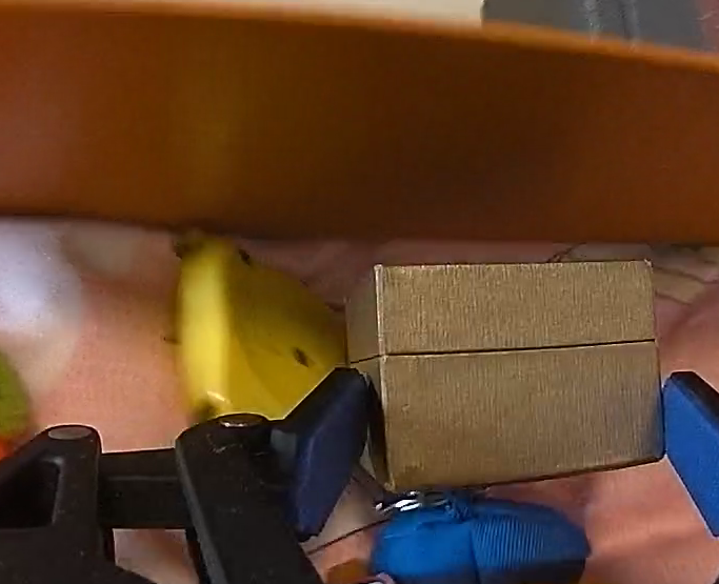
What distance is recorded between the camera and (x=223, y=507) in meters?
0.085

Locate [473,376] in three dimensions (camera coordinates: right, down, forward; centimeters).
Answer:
(2.0, 1.5, 14.2)

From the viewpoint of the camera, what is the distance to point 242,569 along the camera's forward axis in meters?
0.074

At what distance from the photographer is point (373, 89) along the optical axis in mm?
134

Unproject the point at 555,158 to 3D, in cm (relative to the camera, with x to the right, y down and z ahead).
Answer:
(4.3, -2.9, 16.6)

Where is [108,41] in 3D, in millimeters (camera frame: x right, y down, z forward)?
(-41, -38, 115)

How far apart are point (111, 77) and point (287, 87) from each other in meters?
0.031

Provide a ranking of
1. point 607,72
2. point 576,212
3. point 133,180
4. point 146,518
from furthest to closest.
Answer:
point 576,212, point 133,180, point 607,72, point 146,518

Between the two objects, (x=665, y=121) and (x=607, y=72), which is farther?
(x=665, y=121)

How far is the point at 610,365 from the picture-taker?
0.144 meters

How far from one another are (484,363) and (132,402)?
8.5 cm

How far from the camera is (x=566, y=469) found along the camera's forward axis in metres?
0.139

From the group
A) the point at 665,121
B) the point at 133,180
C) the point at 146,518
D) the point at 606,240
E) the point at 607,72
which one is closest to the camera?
the point at 146,518

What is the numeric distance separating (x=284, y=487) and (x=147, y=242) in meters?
0.111

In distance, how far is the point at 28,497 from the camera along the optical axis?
0.088 metres

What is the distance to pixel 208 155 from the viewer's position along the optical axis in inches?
6.31

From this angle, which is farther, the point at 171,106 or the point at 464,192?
the point at 464,192

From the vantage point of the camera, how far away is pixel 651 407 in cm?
14.3

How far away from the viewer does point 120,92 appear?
13.2 cm

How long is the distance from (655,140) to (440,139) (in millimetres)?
47

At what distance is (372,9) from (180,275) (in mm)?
110

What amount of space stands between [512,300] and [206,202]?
81 millimetres
